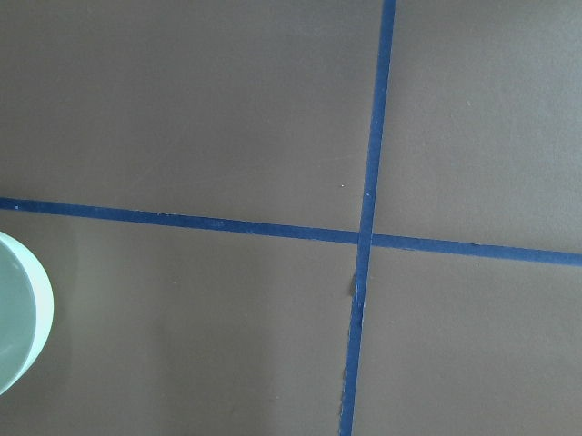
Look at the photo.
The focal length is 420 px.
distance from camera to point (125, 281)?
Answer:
345 millimeters.
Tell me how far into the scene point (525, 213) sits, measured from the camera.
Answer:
336 millimeters.
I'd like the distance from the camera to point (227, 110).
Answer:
343 millimeters.
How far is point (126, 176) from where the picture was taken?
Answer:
345 millimeters.
